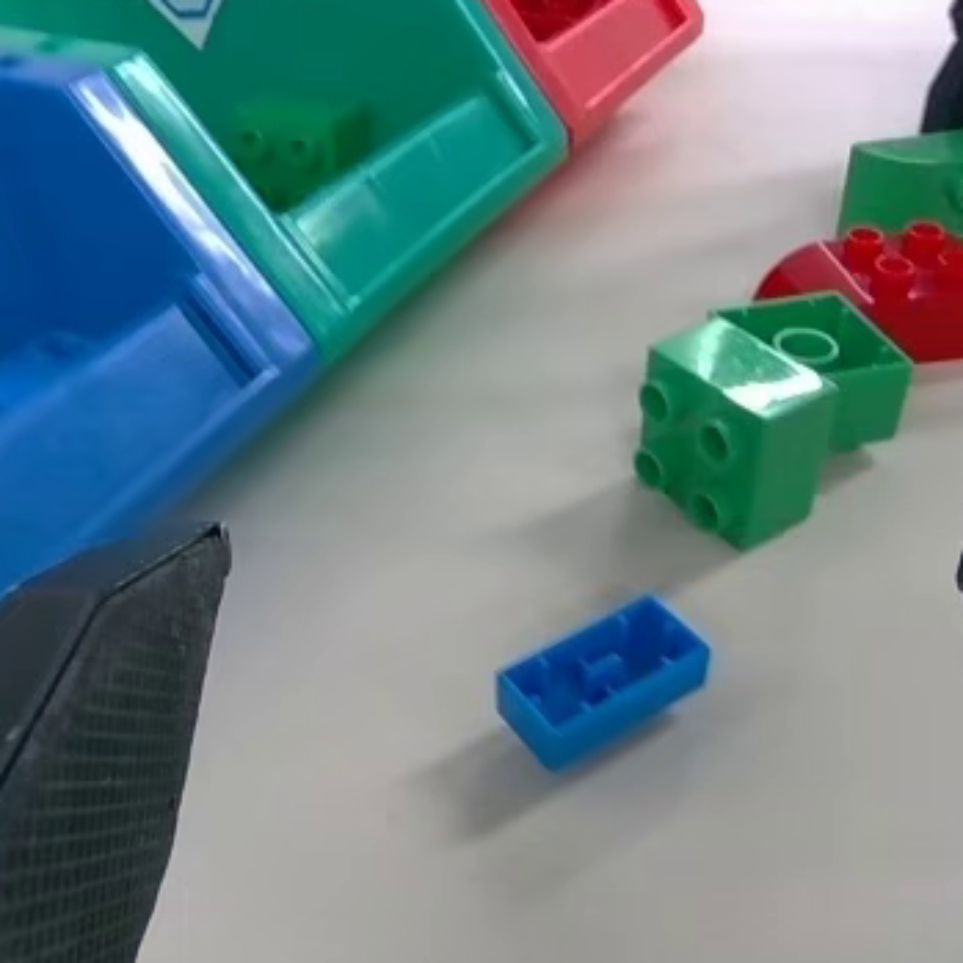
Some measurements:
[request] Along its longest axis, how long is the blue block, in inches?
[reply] It comes to about 1.3 inches.
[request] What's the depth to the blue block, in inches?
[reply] Roughly 6.8 inches from the viewpoint.
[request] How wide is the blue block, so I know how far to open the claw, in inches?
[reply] Approximately 0.7 inches.
